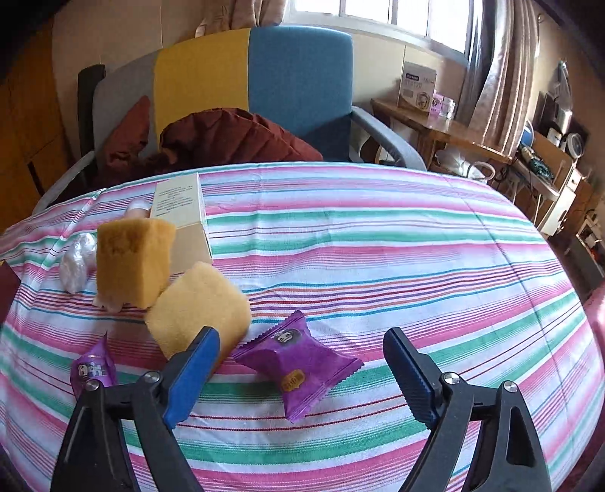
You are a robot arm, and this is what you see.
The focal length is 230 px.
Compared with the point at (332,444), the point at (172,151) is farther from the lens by 33.6 cm.
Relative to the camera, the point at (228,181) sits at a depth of 30.1 cm.
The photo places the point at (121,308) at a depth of 16.2 cm.
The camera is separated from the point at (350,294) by 18.8 cm.
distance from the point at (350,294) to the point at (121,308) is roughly 20.5 cm
